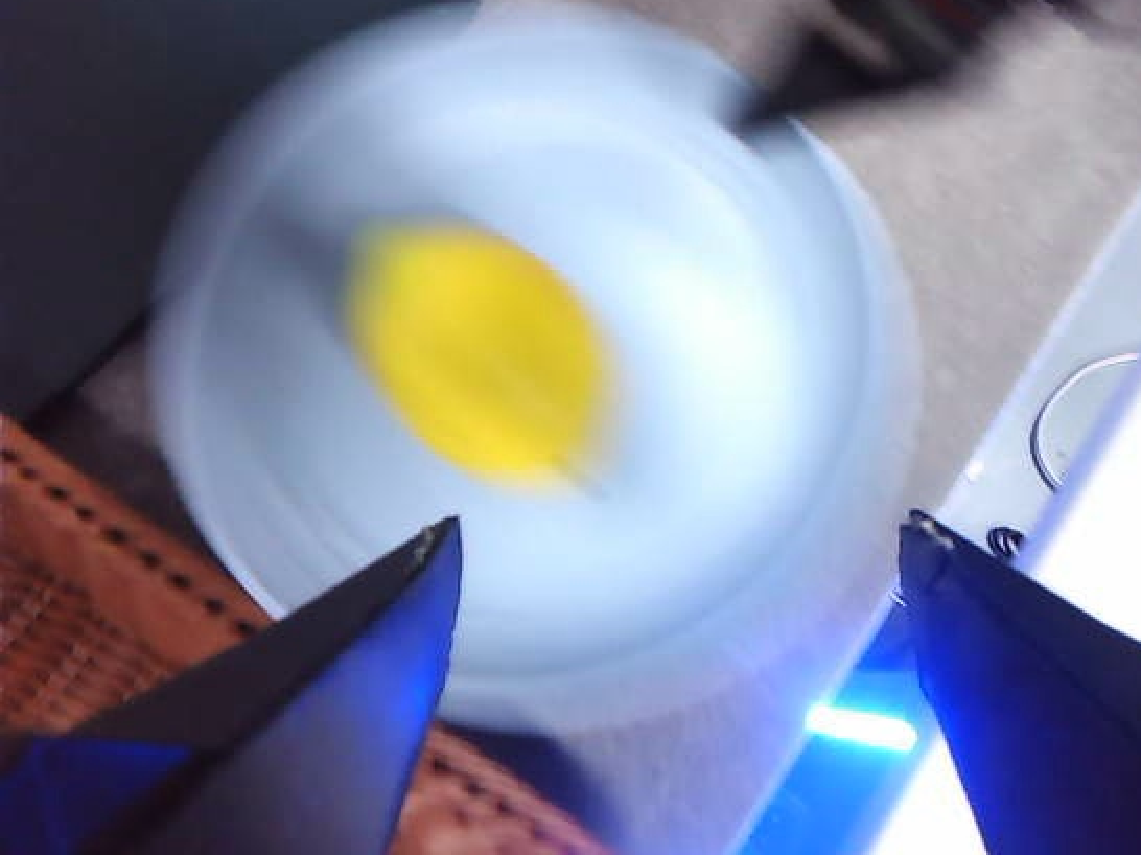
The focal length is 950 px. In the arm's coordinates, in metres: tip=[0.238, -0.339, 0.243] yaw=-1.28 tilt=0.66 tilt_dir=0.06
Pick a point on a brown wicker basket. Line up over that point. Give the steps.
Brown wicker basket: pixel (109, 605)
Spot straight below the gripper: (579, 613)
Error right in the picture ≈ -0.145 m
Error up in the picture ≈ 0.004 m
Picture right, in the arm's axes = (cos(yaw), sin(yaw)) = (cos(-1.28), sin(-1.28)) = (0.287, -0.958)
Picture up, in the arm's axes = (-sin(yaw), cos(yaw)) = (0.958, 0.287)
Move = error right × picture right + error up × picture up = -0.145 × (0.287, -0.958) + 0.004 × (0.958, 0.287) = (-0.038, 0.140) m
New position = tip + move = (0.238, -0.339) + (-0.038, 0.140) = (0.200, -0.199) m
Length of the move = √((-0.038)² + 0.140²) = 0.145 m
Lined up before the move (within 0.02 m)? 0.145 ≥ 0.02, so no
